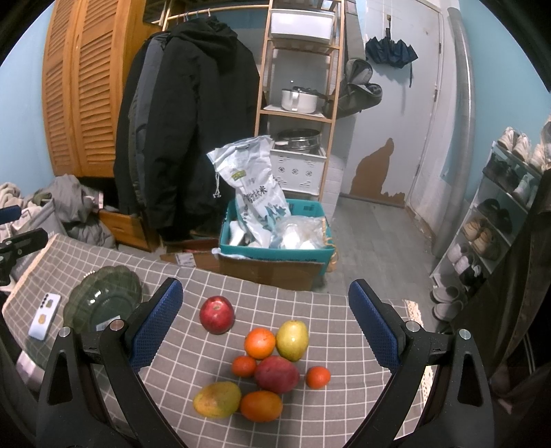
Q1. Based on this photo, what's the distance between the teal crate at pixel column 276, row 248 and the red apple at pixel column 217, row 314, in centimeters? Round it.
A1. 33 centimeters

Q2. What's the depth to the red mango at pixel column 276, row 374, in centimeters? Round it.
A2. 27 centimeters

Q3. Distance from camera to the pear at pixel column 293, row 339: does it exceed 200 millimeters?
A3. yes

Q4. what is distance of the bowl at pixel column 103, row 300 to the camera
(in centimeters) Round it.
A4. 38 centimeters

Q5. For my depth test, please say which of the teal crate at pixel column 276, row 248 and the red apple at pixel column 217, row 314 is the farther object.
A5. the teal crate

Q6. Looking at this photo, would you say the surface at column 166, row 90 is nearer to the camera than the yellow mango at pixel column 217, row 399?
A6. no

